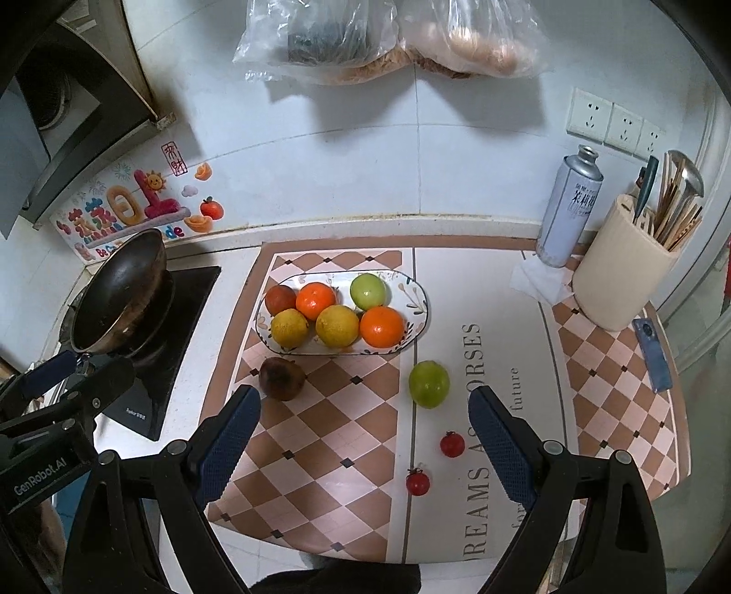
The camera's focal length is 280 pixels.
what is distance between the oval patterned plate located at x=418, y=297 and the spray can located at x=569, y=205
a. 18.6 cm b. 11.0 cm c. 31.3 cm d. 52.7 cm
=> c
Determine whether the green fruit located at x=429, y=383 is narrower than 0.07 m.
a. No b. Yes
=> b
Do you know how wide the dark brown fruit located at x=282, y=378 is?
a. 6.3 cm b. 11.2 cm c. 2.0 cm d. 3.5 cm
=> a
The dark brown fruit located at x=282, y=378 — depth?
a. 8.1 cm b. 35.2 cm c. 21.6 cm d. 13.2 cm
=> b
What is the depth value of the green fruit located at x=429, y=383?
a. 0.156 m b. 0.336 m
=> b
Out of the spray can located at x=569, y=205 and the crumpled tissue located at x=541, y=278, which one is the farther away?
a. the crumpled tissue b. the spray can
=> a
